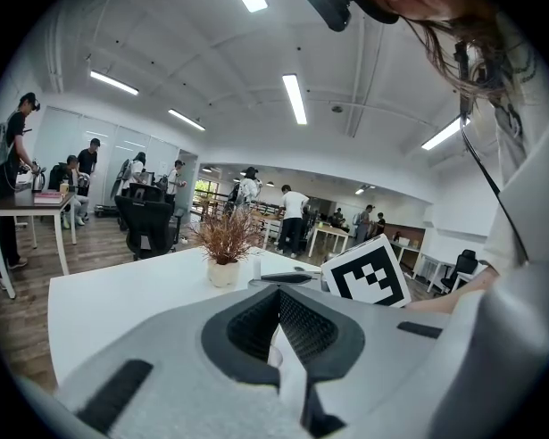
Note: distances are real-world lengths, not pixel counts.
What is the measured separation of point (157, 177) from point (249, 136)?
318.2 centimetres

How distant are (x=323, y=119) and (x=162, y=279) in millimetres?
4130

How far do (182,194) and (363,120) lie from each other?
621.7 cm

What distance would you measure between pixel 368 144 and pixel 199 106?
5015mm

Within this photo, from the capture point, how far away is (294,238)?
121.11 inches

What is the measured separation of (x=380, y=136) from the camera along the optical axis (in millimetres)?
2660

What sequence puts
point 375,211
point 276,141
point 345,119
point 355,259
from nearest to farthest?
point 355,259 → point 345,119 → point 276,141 → point 375,211

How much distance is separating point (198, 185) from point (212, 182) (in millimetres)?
639

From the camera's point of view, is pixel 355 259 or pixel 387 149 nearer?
pixel 355 259

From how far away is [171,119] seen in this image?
3.049 m

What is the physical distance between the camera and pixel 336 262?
0.114 meters

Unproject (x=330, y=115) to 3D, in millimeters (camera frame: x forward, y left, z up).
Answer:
(2696, -1375, 2578)

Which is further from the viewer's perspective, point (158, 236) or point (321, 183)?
point (321, 183)

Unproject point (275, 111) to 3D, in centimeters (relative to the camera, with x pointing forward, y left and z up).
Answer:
(317.8, -1.2, 303.8)

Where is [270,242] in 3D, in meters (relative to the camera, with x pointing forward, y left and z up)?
(3.547, 0.120, -0.607)

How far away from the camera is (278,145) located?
363.8 cm

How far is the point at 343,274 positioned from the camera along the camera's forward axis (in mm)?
110

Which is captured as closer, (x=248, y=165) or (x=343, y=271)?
(x=343, y=271)

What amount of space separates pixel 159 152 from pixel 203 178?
7.278ft

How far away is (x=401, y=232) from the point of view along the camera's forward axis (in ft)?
13.008

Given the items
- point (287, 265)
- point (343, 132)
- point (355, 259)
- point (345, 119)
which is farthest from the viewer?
point (343, 132)

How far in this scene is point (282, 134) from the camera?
140.74 inches

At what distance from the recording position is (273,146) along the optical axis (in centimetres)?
368.9
